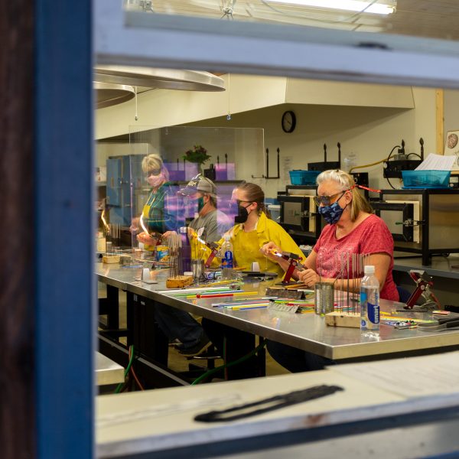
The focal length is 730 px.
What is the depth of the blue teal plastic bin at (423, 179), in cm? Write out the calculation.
Edge pixels: (402, 179), (450, 179)
Real size ≈ 35.2 cm
Size in the image = 450 − 402 = 48 px
Distance from the camera = focal length × real size ÷ size in the image = 730 × 35.2 ÷ 48 = 535.3 cm
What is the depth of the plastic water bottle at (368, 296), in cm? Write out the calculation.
Edge pixels: (369, 265), (370, 336)
Real size ≈ 27.8 cm
Size in the image = √((370 − 369)² + (336 − 265)²) = 71 px
Distance from the camera = focal length × real size ÷ size in the image = 730 × 27.8 ÷ 71 = 285.8 cm
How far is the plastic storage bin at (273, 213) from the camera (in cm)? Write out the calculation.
Edge pixels: (277, 204), (277, 222)
Real size ≈ 18.7 cm
Size in the image = 222 − 204 = 18 px
Distance from the camera = focal length × real size ÷ size in the image = 730 × 18.7 ÷ 18 = 758.4 cm
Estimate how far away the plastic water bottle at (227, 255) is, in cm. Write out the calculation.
Edge pixels: (227, 232), (227, 279)
Real size ≈ 30.5 cm
Size in the image = 279 − 232 = 47 px
Distance from the camera = focal length × real size ÷ size in the image = 730 × 30.5 ÷ 47 = 473.7 cm
